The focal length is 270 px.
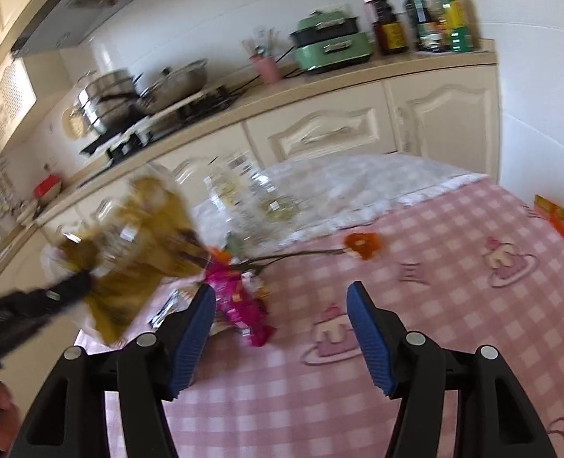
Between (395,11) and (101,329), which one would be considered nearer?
(101,329)

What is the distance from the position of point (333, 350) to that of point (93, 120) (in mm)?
1221

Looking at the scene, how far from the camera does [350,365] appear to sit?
0.156 metres

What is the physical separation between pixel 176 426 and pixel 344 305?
16.4 cm

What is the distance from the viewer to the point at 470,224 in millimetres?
204

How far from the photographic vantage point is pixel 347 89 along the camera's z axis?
615mm

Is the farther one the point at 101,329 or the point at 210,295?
the point at 101,329

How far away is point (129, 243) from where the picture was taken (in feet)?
0.443

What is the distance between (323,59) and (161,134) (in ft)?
1.992

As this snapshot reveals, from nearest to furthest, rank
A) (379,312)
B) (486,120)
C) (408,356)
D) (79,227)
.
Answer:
(408,356)
(379,312)
(486,120)
(79,227)

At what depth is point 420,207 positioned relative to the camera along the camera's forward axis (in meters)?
0.247

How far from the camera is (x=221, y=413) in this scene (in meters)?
0.154

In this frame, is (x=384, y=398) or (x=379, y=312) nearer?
(x=379, y=312)

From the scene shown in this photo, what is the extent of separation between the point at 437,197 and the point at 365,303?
0.211m

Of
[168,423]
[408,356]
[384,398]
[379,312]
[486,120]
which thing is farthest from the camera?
[486,120]

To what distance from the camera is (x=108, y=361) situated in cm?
6.6

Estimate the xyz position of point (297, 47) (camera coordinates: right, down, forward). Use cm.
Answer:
(5.0, -57.0, 70.4)

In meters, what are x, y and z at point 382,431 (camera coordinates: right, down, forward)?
(0.058, 0.117, 0.113)

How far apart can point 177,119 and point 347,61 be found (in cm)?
68.4

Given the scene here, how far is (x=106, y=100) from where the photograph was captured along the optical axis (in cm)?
61.5

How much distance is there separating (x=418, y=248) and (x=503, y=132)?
2.638ft

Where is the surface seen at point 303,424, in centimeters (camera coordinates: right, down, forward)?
(1.3, 12.2, 13.4)

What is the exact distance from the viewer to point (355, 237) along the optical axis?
24.0cm
